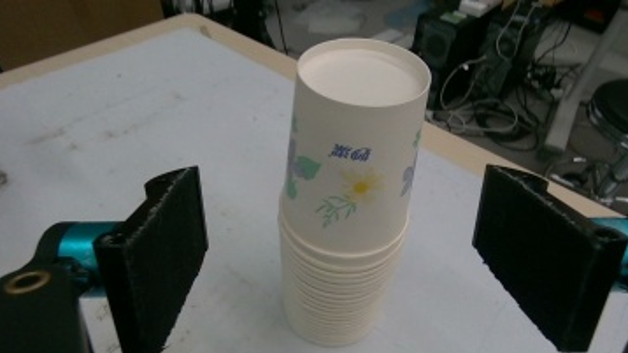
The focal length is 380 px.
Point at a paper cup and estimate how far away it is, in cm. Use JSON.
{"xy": [363, 79], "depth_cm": 15.5}
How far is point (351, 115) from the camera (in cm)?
13.7
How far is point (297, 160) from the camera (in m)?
0.17
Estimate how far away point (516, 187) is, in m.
0.09
